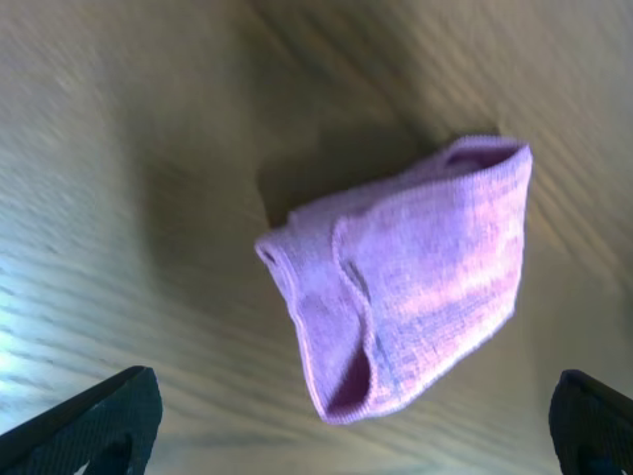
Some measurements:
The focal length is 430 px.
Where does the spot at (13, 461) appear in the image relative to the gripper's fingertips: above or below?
Below.
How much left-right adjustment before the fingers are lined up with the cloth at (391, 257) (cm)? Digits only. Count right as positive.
1.9
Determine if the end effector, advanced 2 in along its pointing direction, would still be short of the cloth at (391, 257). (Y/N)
Y.
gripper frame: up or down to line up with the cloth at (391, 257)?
down
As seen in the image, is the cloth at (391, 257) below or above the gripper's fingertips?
Above.
